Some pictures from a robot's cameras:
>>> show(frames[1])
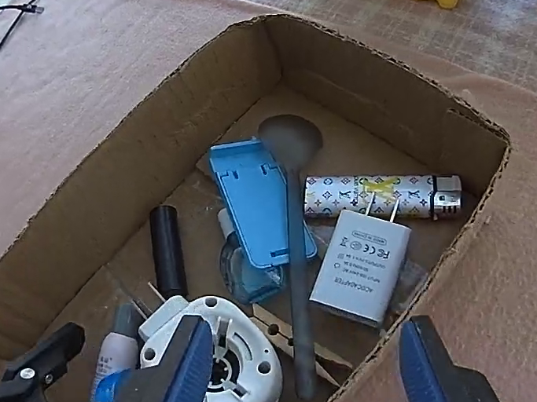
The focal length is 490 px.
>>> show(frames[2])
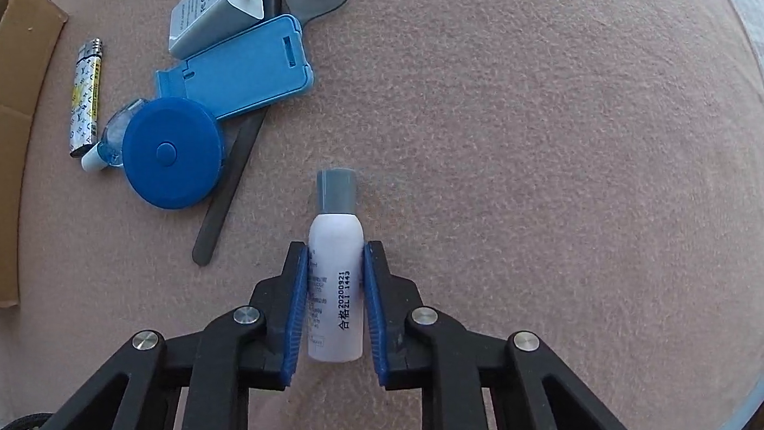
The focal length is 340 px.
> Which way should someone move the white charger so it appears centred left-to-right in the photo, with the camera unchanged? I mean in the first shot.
Left.
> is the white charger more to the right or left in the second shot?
Left.
